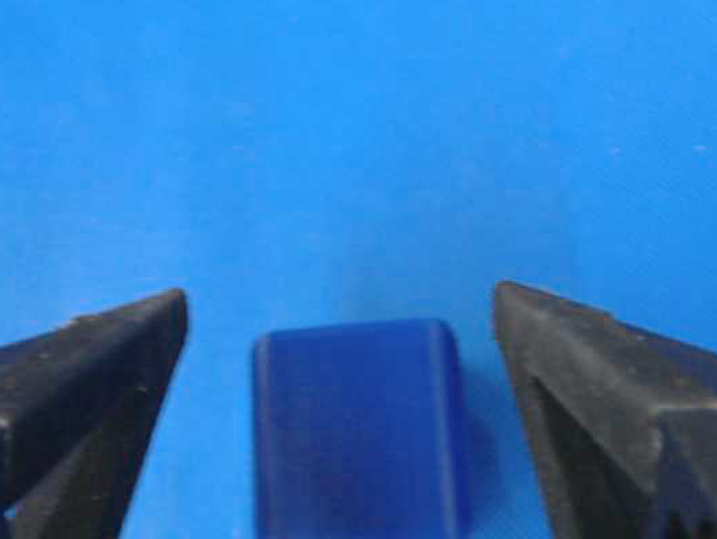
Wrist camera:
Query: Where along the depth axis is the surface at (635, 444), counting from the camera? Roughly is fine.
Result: Somewhere near 10 centimetres.
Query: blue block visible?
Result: yes
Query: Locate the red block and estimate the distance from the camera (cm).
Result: I can't answer that: there isn't a red block in the photo.
